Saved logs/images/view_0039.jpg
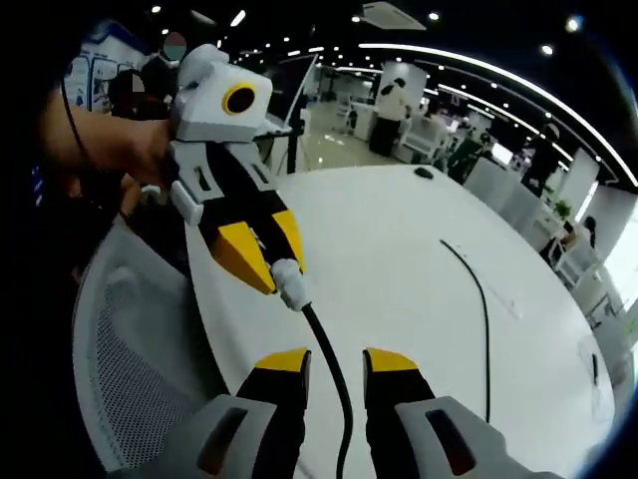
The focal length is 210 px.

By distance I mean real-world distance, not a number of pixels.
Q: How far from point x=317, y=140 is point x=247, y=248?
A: Around 148.5 in
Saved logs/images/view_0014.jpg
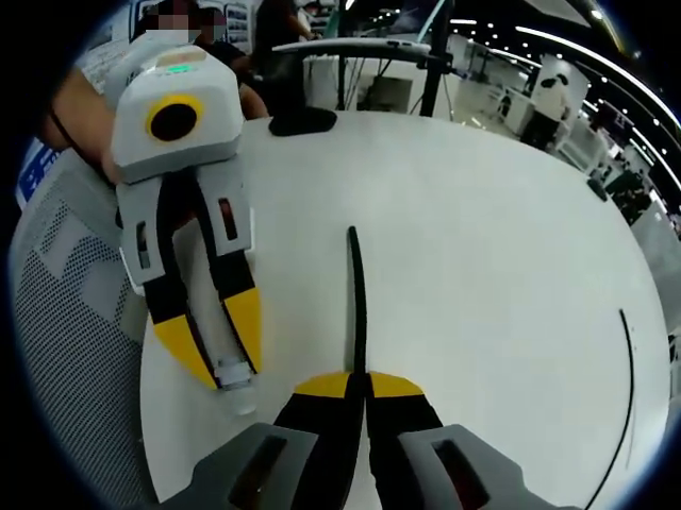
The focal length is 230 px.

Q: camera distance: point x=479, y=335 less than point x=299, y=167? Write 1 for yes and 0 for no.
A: 1
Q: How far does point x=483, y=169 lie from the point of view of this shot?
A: Around 10.1 in
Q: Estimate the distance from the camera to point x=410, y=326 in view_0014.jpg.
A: Around 5.5 in
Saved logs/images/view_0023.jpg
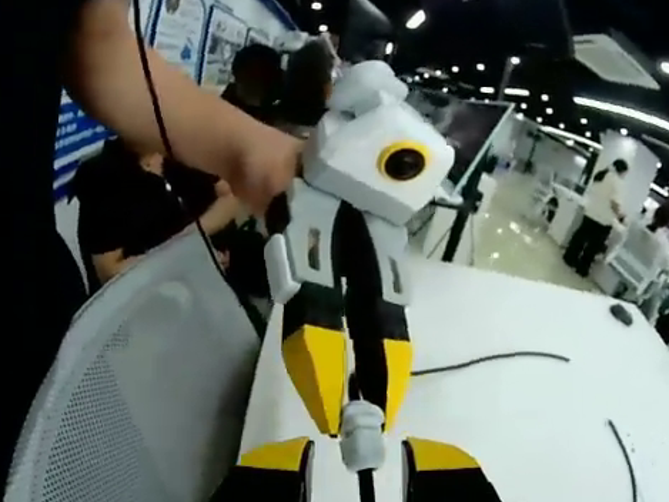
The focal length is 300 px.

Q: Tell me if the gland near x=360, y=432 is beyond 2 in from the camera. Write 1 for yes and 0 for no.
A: 1
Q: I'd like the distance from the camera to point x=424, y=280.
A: Around 22.6 in
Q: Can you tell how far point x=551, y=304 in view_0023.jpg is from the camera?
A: Around 22.8 in
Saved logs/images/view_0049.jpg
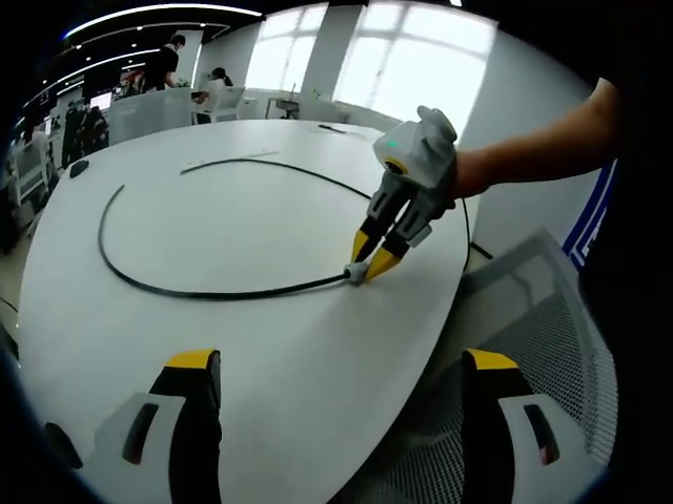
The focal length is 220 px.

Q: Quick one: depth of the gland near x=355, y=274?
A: Around 10.4 in
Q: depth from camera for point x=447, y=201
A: Around 8.9 in
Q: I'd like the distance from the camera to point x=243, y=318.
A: Around 7.6 in
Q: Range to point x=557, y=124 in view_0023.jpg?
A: Around 165.2 in
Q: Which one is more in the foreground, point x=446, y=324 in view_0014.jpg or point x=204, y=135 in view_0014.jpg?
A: Point x=204, y=135 in view_0014.jpg
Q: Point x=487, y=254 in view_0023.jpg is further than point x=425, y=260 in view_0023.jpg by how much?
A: Around 74.7 in
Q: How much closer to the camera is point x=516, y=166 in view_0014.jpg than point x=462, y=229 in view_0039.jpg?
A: 12.1 in
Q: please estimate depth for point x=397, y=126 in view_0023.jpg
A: Around 5.3 in
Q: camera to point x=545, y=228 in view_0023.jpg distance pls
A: Around 141.1 in
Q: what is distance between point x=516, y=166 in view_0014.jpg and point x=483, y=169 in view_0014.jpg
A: Around 4.4 in
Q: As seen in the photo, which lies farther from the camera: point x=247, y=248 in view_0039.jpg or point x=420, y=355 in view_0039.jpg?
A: Point x=420, y=355 in view_0039.jpg
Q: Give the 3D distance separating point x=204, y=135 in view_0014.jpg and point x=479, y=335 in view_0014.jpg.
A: Around 8.0 in
